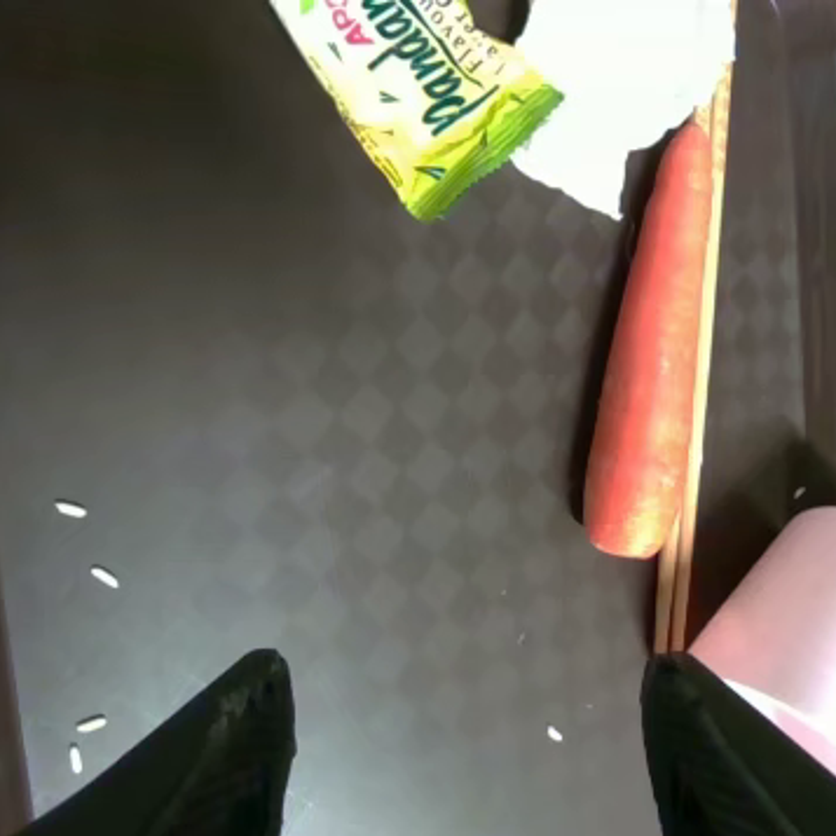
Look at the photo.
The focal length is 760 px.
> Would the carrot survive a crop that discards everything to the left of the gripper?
Yes.
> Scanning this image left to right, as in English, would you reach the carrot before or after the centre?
After.
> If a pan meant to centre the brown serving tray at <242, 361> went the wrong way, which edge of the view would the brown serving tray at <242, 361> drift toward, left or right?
Left.
